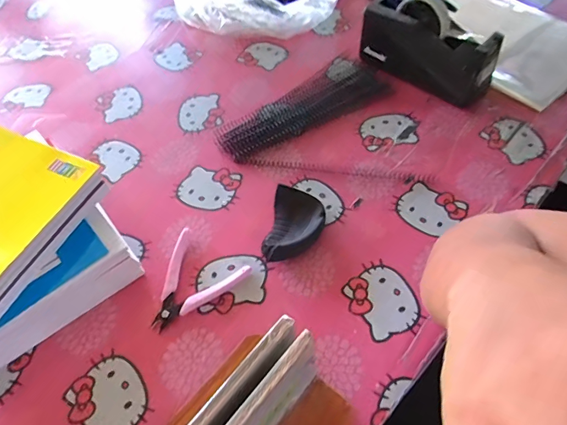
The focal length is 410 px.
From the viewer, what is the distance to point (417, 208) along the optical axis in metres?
0.526

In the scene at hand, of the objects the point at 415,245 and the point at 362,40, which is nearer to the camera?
the point at 415,245

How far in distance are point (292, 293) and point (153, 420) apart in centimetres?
19.1

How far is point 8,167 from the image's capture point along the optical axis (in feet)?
1.537

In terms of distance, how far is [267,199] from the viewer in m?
0.547

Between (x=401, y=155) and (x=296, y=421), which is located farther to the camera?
(x=401, y=155)

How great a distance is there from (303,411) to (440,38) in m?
0.520

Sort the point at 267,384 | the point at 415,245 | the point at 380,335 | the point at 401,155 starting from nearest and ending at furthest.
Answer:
the point at 267,384
the point at 380,335
the point at 415,245
the point at 401,155

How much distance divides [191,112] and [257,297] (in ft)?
1.089

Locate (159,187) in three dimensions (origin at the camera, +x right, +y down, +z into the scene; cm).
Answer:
(-17.1, -3.5, 56.0)

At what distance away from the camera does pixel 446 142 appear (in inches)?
23.07

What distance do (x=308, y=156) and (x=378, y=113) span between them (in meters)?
0.138

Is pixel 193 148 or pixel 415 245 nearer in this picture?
pixel 415 245

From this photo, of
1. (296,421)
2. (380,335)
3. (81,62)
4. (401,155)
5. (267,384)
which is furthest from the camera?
(81,62)

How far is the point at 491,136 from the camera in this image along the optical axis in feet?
1.919

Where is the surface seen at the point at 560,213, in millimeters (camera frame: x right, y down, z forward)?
(205, 1, 305)

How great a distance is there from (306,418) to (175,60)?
2.021 feet

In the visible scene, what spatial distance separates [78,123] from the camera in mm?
640

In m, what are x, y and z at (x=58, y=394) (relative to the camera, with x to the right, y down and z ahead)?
(-0.230, 0.186, 0.414)

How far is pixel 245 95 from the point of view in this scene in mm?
656

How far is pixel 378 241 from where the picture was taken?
49.8 cm

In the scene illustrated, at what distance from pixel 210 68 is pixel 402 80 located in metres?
0.323

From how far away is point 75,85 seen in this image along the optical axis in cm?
69.8
